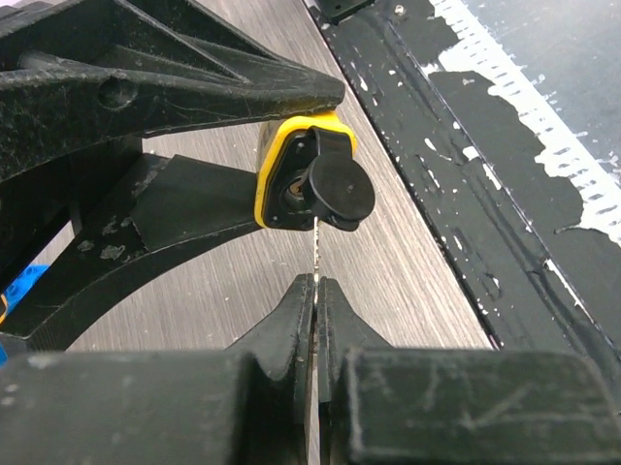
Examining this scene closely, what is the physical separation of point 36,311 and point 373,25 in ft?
1.313

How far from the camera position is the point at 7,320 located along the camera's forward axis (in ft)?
0.400

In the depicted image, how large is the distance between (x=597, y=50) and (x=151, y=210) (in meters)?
0.371

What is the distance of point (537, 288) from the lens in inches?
11.25

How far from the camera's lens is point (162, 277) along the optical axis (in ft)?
1.245

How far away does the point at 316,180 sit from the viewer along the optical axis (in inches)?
4.51

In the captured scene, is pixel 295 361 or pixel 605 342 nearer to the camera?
pixel 295 361

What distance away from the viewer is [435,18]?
395mm

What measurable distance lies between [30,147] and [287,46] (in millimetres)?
395

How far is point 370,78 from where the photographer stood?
0.396m

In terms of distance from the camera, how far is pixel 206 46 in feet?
0.485

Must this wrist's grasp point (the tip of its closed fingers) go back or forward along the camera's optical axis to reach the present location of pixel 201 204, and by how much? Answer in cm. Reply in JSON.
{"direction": "forward", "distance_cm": 1.9}

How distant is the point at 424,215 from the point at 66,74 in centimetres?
28.0

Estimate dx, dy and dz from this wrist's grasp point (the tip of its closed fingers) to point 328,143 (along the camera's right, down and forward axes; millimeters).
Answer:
(5, -46, -21)

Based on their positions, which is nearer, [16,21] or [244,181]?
[16,21]

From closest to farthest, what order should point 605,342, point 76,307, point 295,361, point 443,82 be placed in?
1. point 295,361
2. point 76,307
3. point 605,342
4. point 443,82

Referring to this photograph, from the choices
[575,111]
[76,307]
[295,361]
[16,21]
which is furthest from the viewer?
[575,111]

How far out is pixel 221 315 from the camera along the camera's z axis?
34.8 cm

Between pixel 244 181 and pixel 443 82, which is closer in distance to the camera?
pixel 244 181

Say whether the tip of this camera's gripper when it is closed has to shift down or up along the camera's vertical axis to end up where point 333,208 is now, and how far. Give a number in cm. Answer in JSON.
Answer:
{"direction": "up", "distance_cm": 2.5}

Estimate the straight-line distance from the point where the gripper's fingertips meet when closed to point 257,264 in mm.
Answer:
212

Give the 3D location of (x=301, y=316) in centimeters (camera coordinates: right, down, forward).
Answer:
(-0.2, 2.1, 10.4)

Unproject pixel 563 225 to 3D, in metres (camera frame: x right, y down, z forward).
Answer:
(0.181, -0.005, 0.293)

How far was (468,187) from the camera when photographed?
12.88 inches

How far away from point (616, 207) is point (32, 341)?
1.120 feet

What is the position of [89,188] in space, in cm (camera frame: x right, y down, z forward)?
(-7.9, -1.6, 15.1)

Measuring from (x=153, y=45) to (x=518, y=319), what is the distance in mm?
270
